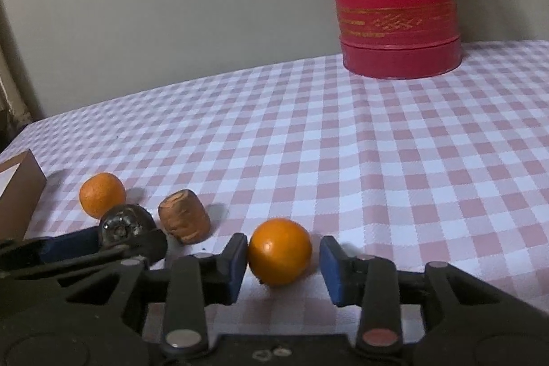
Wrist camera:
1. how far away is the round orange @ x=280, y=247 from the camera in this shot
about 5.3 in
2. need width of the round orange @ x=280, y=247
about 1.1 in
